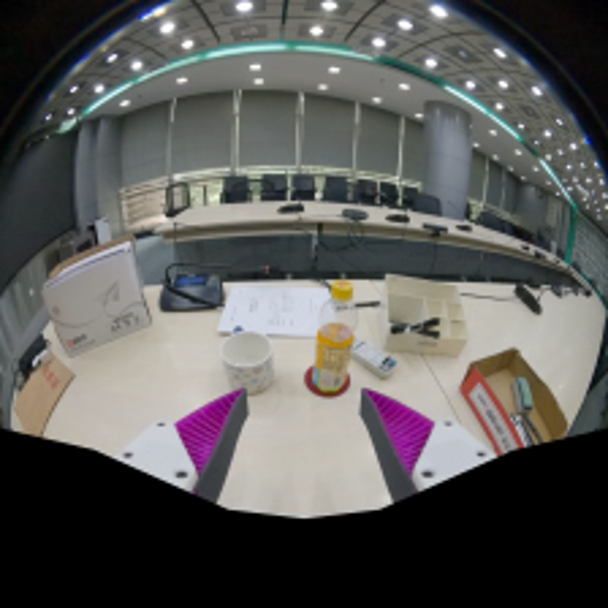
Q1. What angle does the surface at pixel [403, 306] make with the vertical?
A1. 2°

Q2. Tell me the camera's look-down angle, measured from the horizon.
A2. 32°

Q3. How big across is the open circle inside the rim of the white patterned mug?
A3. 87 mm

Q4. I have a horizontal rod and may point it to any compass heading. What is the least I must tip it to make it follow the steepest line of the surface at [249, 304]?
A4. 2°

